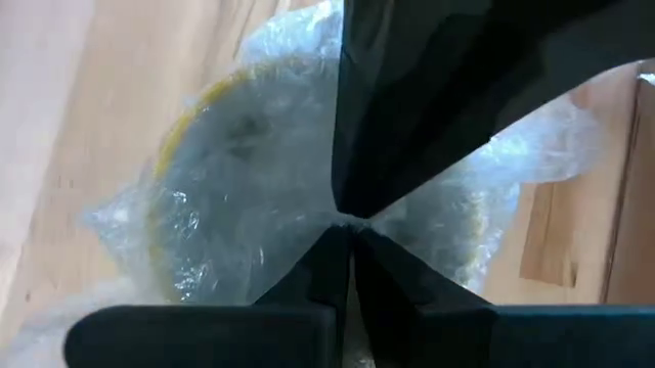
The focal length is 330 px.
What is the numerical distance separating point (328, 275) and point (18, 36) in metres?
0.154

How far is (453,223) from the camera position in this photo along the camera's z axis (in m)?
0.110

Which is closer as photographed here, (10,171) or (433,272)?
(433,272)

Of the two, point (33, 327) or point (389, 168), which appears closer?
point (389, 168)

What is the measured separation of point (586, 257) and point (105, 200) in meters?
0.249

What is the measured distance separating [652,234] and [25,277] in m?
0.322

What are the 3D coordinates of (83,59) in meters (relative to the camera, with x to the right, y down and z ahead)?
(-0.099, -0.051, 0.133)

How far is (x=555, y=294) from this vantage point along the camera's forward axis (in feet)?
0.610

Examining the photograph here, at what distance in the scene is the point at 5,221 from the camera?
132 mm

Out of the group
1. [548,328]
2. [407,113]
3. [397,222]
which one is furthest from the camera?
[397,222]

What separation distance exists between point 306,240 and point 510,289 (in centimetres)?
13.4

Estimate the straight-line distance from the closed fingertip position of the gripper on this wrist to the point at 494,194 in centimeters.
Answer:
5.1

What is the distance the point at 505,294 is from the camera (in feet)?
0.591

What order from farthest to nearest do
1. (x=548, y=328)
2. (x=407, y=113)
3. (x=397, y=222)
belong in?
(x=397, y=222) > (x=407, y=113) > (x=548, y=328)

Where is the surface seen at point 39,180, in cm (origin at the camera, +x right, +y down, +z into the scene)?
(-11.7, -0.2, 13.3)

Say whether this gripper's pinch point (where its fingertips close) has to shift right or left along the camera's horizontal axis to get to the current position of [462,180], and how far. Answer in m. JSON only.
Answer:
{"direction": "right", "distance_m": 0.035}

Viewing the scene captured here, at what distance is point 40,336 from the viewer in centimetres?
13.7

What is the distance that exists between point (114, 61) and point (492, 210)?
158 millimetres

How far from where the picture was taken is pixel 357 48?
0.224 ft

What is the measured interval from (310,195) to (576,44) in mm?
78

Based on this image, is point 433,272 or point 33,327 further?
point 33,327

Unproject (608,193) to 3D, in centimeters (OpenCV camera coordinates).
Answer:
(16.1, 0.5, 18.7)

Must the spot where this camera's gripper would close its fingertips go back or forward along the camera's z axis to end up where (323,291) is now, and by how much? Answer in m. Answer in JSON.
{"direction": "back", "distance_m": 0.047}

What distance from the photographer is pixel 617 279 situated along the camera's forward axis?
0.192m

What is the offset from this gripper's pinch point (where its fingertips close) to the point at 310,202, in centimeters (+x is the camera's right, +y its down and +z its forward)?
(-1.6, -1.3, 0.1)

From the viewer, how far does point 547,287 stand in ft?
0.606

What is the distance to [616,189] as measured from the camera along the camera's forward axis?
188 millimetres
